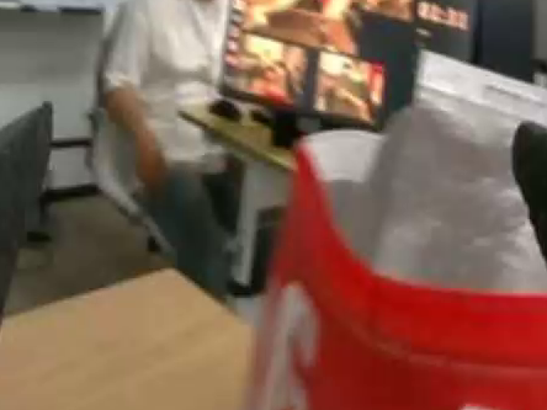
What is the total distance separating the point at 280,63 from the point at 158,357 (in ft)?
2.852

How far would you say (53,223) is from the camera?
3064 millimetres

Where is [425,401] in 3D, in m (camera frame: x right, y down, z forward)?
(0.063, 0.062, 0.263)

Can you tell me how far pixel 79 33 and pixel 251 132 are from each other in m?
1.759

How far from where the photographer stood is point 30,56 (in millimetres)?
2915

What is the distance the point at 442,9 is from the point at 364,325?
4.559 feet

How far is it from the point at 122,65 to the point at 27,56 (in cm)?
119.9

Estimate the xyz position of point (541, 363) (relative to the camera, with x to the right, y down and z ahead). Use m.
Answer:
(0.107, 0.047, 0.252)

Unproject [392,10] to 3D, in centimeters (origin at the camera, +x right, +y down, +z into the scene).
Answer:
(29.8, -37.0, 152.0)

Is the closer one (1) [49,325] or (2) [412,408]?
(2) [412,408]

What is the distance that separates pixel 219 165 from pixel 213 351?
1.171 metres

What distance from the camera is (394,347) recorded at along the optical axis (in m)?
0.263

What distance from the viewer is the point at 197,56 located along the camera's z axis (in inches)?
79.16

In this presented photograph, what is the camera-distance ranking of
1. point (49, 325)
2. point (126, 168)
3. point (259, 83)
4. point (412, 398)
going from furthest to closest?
point (126, 168) > point (259, 83) > point (49, 325) > point (412, 398)

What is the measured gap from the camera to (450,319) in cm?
25.6

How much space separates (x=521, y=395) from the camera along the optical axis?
255mm

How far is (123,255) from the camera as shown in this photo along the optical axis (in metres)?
2.948

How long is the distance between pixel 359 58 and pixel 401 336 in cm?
129.8

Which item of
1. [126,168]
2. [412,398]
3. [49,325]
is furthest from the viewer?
[126,168]

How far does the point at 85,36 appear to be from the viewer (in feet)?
10.226

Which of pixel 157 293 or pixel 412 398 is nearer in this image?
pixel 412 398

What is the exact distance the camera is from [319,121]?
4.937 ft
